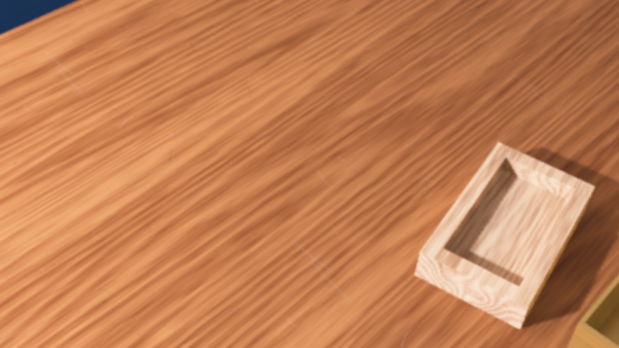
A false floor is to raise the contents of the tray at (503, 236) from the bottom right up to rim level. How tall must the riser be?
0.8cm
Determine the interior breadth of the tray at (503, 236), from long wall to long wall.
3.4cm
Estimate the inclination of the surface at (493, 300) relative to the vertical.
0 degrees
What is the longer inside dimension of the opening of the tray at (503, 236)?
6.4cm
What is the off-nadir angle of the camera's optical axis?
45 degrees
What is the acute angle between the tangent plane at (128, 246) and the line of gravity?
90 degrees
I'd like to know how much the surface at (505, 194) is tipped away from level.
0 degrees
